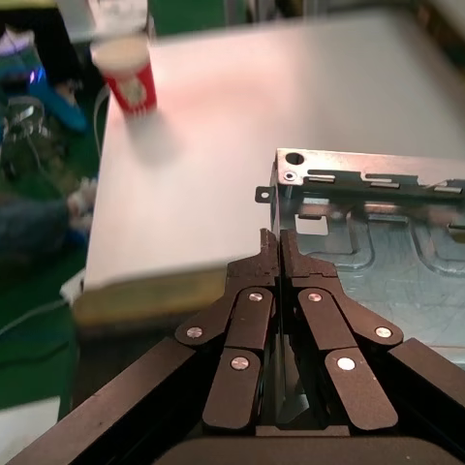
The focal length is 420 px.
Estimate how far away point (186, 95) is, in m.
0.625
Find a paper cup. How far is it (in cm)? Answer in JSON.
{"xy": [119, 53], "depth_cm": 55.7}
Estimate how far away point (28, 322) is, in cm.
133.1
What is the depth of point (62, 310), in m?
1.338
